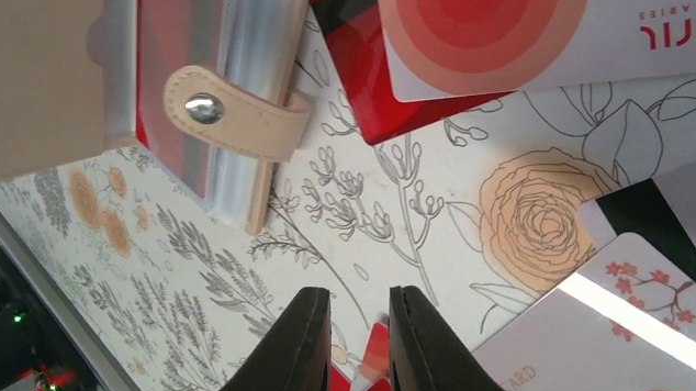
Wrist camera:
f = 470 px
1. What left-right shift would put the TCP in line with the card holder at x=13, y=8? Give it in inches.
left: 4.5in
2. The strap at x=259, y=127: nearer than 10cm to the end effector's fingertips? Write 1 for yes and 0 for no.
1
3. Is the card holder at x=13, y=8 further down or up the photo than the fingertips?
up
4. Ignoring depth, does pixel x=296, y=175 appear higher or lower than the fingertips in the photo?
higher
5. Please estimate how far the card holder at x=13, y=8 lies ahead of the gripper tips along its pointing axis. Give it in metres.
0.079m
